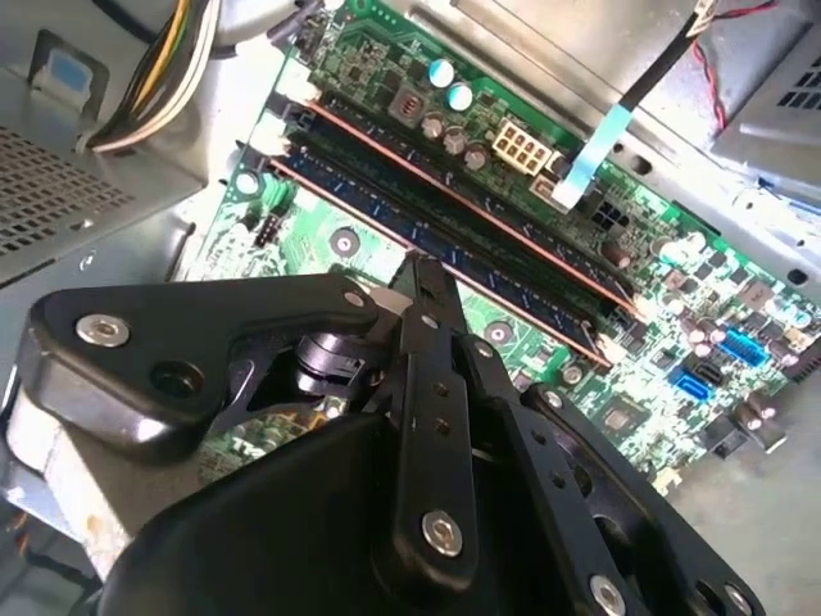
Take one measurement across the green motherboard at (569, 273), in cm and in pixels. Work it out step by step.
True span ≈ 23.7 cm
Edge pixels: (257, 128), (784, 373)
Span in pixels = √((784 − 257)² + (373 − 128)²) = 581 px
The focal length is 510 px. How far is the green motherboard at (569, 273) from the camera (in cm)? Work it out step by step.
Distance from the camera = focal length × true span / span in pixels = 510 × 23.7 / 581 = 20.8 cm
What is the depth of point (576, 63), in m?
0.187
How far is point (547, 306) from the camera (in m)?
0.193
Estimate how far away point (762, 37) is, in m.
0.179
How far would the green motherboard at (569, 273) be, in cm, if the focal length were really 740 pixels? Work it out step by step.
Distance from the camera = focal length × true span / span in pixels = 740 × 23.7 / 581 = 30.2 cm
